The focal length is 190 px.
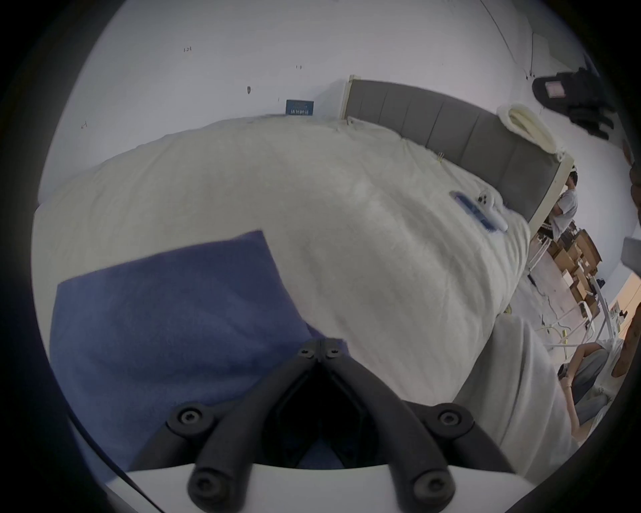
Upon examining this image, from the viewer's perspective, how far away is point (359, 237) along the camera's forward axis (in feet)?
0.75

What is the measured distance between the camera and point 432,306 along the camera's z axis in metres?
0.18

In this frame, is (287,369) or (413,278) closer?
(287,369)

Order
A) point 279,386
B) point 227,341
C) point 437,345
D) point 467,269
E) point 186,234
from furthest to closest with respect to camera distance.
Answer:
1. point 467,269
2. point 186,234
3. point 437,345
4. point 227,341
5. point 279,386

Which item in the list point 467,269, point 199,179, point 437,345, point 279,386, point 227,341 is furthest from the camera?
point 199,179

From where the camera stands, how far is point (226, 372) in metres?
0.11

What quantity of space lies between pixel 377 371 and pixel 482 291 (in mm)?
203

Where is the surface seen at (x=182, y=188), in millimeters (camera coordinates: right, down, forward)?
(-224, -111, 240)

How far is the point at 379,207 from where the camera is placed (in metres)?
0.28

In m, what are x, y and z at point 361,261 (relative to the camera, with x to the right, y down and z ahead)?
(0.044, 0.005, 0.201)

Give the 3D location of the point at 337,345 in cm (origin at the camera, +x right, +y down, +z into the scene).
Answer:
(0.9, 4.8, 9.5)

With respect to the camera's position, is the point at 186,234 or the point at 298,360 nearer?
the point at 298,360

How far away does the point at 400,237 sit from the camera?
242mm

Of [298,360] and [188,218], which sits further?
[188,218]

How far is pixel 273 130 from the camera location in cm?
53.5

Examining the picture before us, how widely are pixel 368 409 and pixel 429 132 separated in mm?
862

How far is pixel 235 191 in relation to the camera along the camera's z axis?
0.25m

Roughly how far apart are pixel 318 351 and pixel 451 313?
0.553 feet

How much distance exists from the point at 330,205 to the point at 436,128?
2.187 ft

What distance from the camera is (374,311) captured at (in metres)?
0.16

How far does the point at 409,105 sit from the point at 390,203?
0.69m

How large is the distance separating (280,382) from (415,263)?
202mm

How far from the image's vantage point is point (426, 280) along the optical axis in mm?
198
